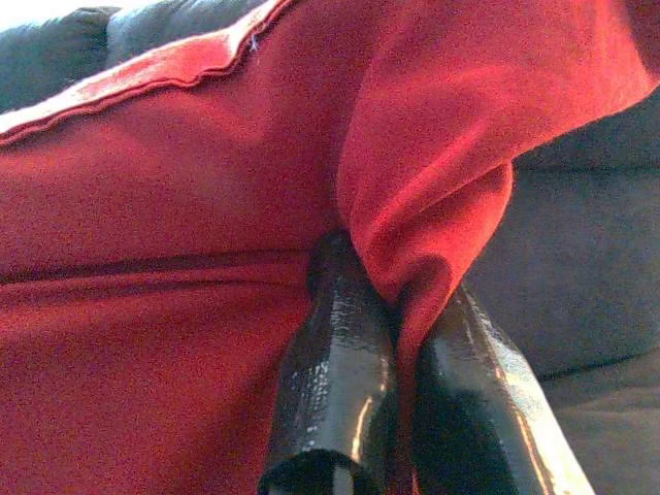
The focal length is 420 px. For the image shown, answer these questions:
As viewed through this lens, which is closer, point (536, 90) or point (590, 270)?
point (536, 90)

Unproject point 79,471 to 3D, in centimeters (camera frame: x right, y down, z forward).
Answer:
(-4.8, 4.4, 8.0)

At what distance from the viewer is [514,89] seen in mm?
65

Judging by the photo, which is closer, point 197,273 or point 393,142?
point 393,142

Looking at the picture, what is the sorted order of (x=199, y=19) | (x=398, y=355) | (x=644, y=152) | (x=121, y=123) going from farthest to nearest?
(x=199, y=19), (x=644, y=152), (x=121, y=123), (x=398, y=355)

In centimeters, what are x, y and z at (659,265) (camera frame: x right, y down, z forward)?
(28.1, 2.0, 35.5)

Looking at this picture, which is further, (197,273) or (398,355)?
(197,273)

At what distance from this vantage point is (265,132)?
0.292 feet

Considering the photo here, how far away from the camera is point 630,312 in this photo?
0.370 meters

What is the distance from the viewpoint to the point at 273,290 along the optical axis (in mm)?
99

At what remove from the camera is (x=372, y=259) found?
0.065 meters

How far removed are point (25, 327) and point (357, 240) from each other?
71 mm

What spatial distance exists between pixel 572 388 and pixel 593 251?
132mm

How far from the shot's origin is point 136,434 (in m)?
0.083

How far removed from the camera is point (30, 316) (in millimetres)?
87

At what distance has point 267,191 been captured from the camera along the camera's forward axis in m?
0.092

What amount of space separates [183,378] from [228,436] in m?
0.015

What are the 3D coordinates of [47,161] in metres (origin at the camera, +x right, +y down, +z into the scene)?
(-0.059, -0.017, 0.088)

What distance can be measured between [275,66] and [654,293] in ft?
1.348

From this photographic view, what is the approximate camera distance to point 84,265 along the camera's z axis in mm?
91

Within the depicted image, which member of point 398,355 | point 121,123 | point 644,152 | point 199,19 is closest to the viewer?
point 398,355

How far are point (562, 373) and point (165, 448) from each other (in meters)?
0.410

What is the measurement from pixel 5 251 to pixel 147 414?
1.78 inches
